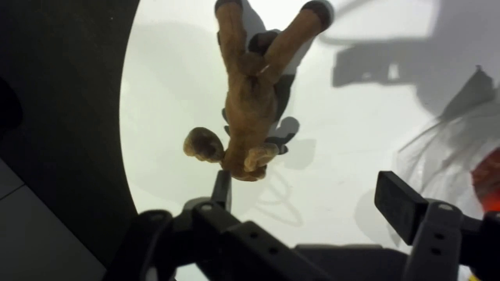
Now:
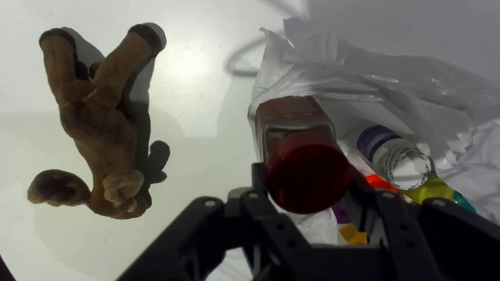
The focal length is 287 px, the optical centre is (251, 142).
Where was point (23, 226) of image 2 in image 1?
[150, 161]
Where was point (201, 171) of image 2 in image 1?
[323, 154]
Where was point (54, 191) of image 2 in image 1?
[203, 148]
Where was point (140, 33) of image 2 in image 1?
[315, 12]
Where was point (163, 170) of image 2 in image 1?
[286, 144]
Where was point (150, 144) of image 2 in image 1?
[282, 118]
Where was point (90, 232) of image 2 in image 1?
[204, 181]
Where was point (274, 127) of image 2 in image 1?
out of view
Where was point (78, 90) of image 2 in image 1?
[253, 64]
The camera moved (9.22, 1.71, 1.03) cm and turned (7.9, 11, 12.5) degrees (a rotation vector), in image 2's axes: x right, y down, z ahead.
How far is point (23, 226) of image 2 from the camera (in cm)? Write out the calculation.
Match in image 1: (150, 161)
Lens distortion: small
Corrected for the turn = (150, 161) rotated by (-7.9, -11, -12.5) degrees = (92, 236)
Shift in x = 92 - 23 = 69 px
Pixels from centre = 92 - 251 = -159 px
Depth = (focal length * move right - pixels from centre * move ahead) / shift = (287 * 9.22 - (-159) * 1.03) / 69 = (2646.14 - (-163.77)) / 69 = 2809.91 / 69 = 40.7 cm
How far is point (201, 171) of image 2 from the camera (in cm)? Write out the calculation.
Match in image 1: (323, 154)
Lens distortion: small
Corrected for the turn = (323, 154) rotated by (-7.9, -11, -12.5) degrees = (272, 183)
Shift in x = 272 - 201 = 71 px
Pixels from centre = 272 - 251 = 21 px
Depth = (focal length * move right - pixels from centre * move ahead) / shift = (287 * 9.22 - 21 * 1.03) / 71 = (2646.14 - 21.63) / 71 = 2624.51 / 71 = 37.0 cm
